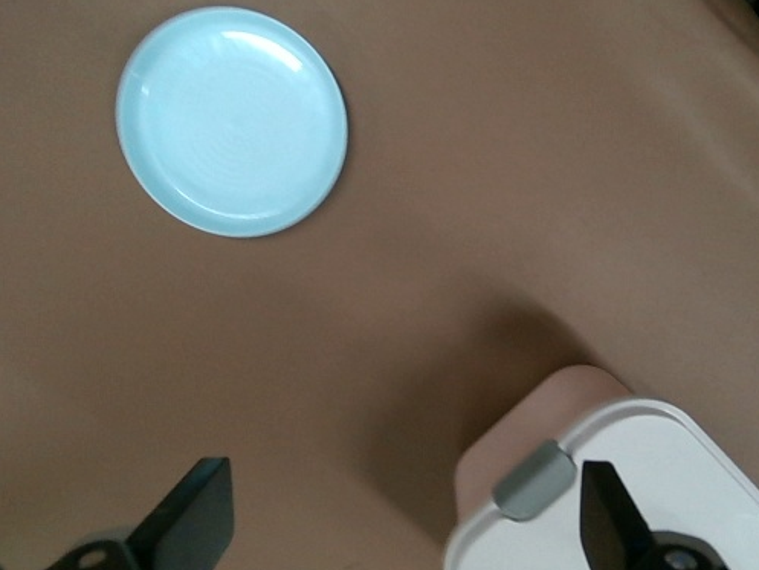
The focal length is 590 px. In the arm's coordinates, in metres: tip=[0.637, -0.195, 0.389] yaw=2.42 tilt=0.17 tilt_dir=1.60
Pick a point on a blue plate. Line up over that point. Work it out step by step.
Blue plate: at (232, 121)
Where the gripper would land: (382, 249)
Offset right in the picture ≈ -0.121 m
Offset up in the picture ≈ 0.117 m
Picture right, in the arm's axes = (cos(yaw), sin(yaw)) = (cos(2.42), sin(2.42)) = (-0.751, 0.661)
Picture up, in the arm's axes = (-sin(yaw), cos(yaw)) = (-0.661, -0.751)
Move = offset right × picture right + offset up × picture up = -0.121 × (-0.751, 0.661) + 0.117 × (-0.661, -0.751) = (0.014, -0.168) m
New position = tip + move = (0.637, -0.195) + (0.014, -0.168) = (0.651, -0.363) m
Distance to move = √(0.014² + (-0.168)²) = 0.169 m
Lined up already (within 0.02 m)? 0.169 ≥ 0.02, so no
